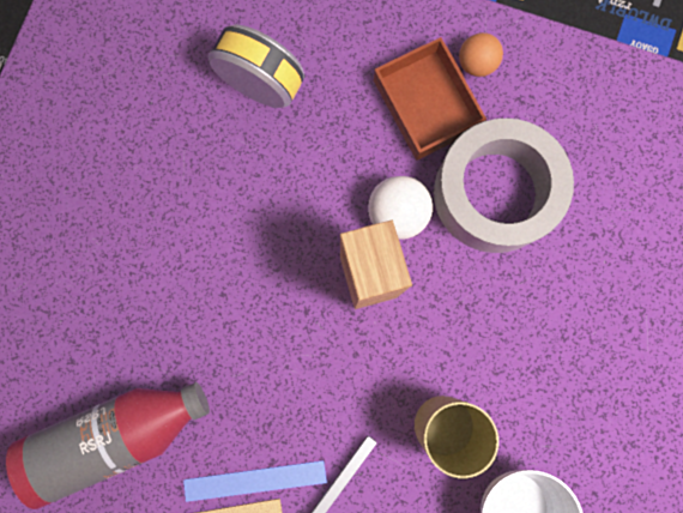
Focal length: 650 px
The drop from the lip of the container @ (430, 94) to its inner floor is 2.4 centimetres.
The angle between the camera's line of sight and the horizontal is 83°.
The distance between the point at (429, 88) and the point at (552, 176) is 14.7 centimetres.
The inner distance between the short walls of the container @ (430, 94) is 8.4 centimetres.
